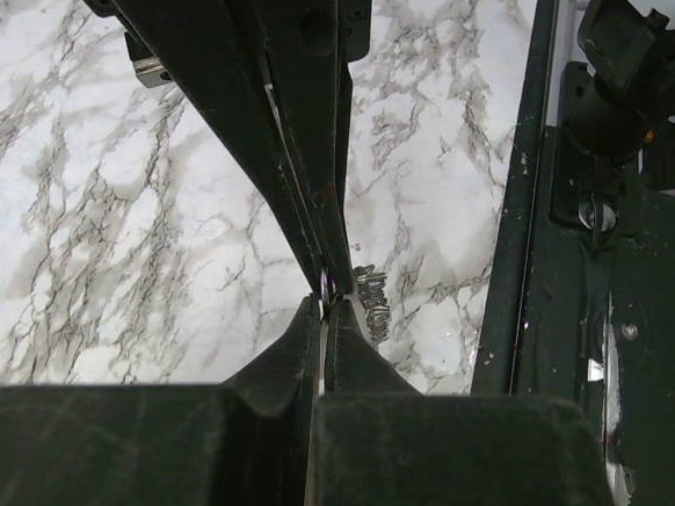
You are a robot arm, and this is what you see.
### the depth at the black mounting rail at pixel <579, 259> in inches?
14.1

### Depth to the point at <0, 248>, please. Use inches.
14.7

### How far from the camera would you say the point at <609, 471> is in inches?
11.1

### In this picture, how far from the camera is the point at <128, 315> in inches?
13.5

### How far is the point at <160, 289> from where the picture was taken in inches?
13.9

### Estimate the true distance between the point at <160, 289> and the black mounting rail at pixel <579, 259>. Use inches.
13.0

